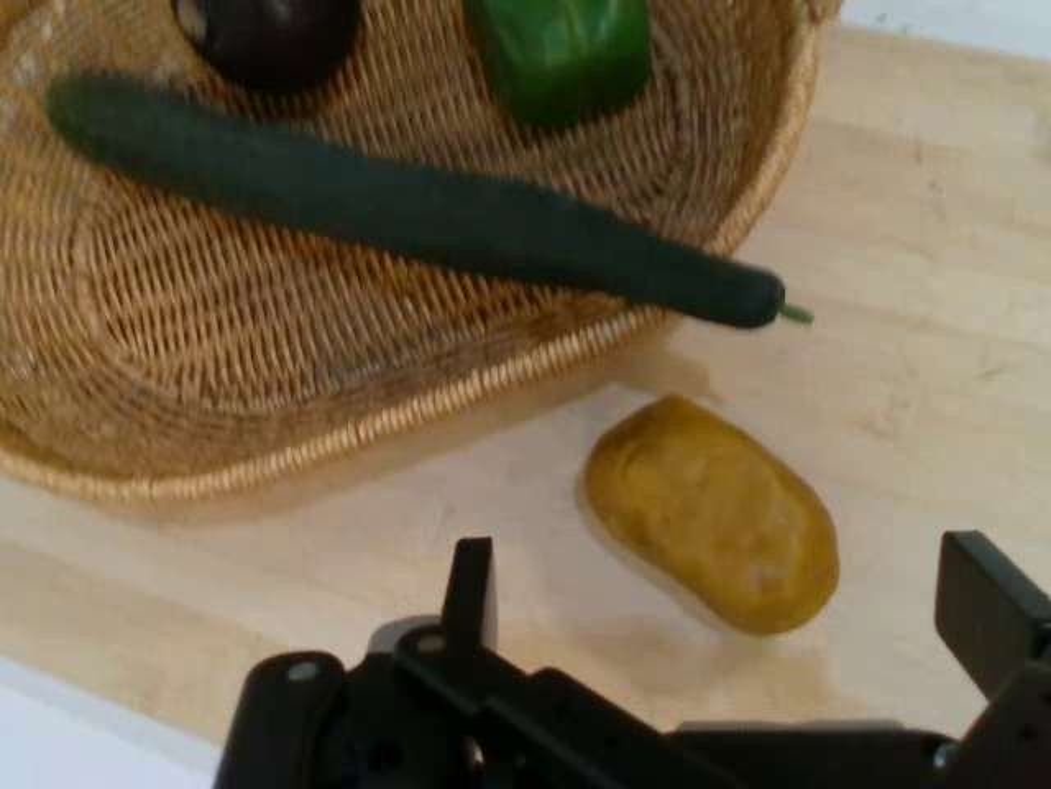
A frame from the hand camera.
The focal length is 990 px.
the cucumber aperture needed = 30 mm.
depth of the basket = 419 mm.
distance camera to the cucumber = 322 mm.
